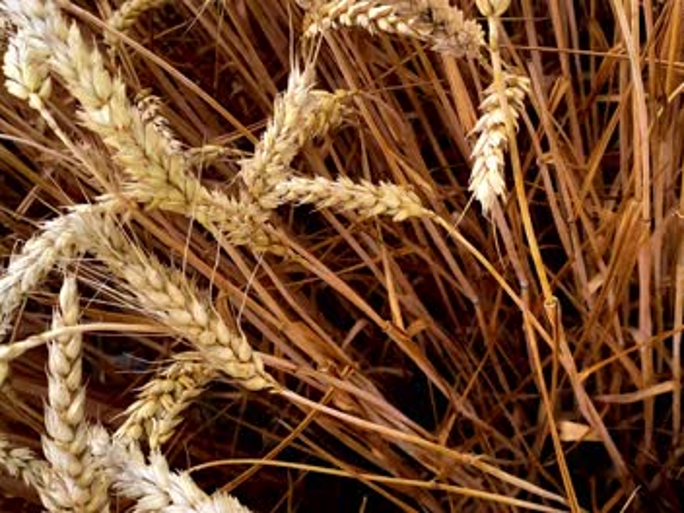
Looking at this photo, what's the depth of the sunlit wheat ear at x=177, y=306? Answer in inches. Number only.
Answer:
20.6
Who is nearer to the camera, the point at x=125, y=123 or the point at x=636, y=241?
Answer:
point at x=125, y=123
What's the distance from my viewpoint to the point at x=274, y=146? Answer in inches. Number only.
Answer:
22.7
From this vantage point, how far off is the point at x=168, y=409? Answer in inches. Number only.
Answer:
23.4
How much distance lies between the point at x=168, y=409 and the sunlit wheat ear at x=177, y=306, point to point? Answer in inches. Number only.
Answer:
3.2
Straight-line distance, the point at x=125, y=123 to the point at x=636, y=241? Answer in inches. Number only.
Answer:
9.8
